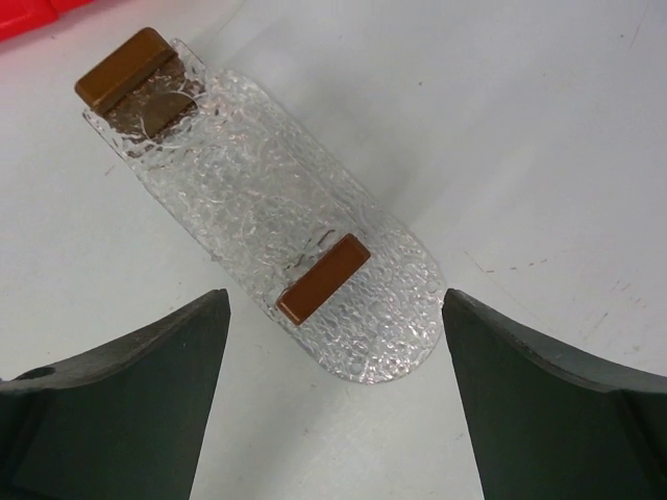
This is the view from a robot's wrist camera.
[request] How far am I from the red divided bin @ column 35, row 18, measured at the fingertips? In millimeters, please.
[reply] 312
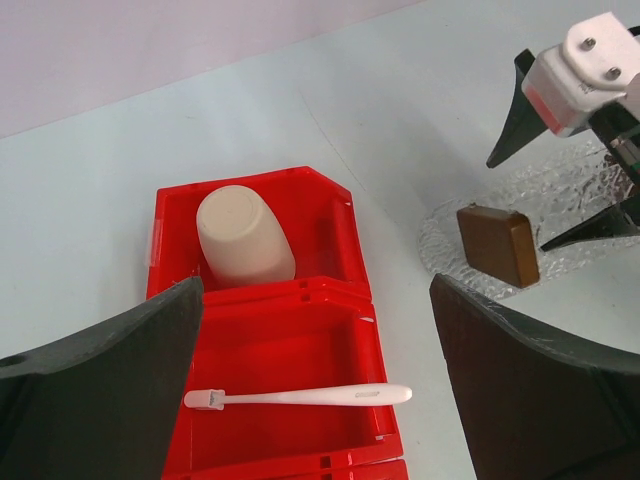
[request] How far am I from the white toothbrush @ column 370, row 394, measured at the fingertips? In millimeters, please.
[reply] 159
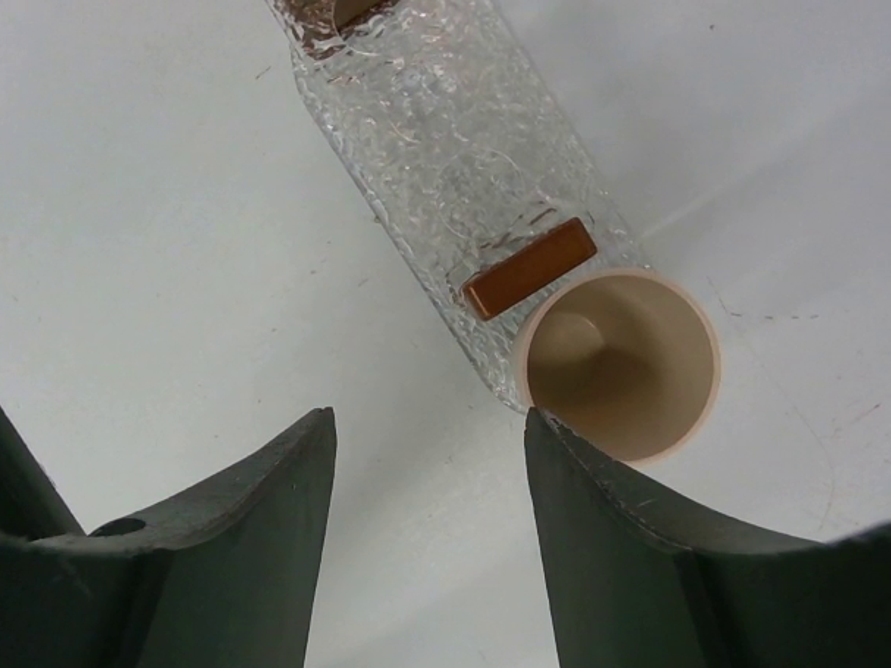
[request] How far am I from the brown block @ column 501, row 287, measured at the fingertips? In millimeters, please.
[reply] 114
